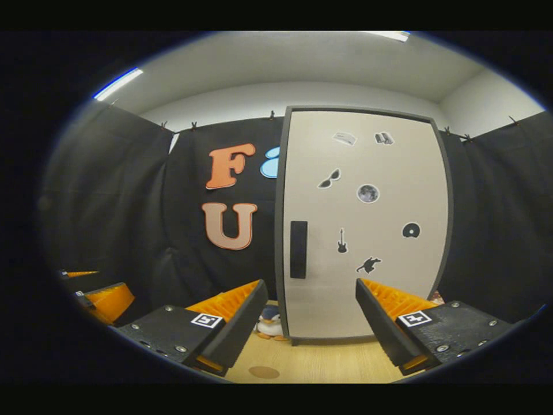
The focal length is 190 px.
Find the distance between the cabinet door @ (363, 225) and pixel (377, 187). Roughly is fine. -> 10cm or so.
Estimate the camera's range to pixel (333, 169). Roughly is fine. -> It's about 38cm away.
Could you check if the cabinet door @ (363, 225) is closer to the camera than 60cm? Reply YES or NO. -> YES
